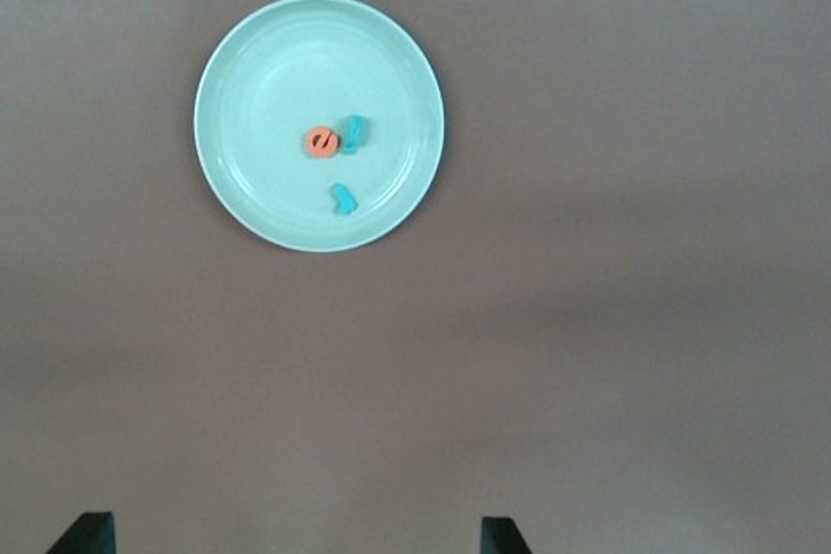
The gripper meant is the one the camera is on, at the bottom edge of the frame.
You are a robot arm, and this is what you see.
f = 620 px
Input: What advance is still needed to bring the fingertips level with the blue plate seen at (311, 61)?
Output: 0.360 m
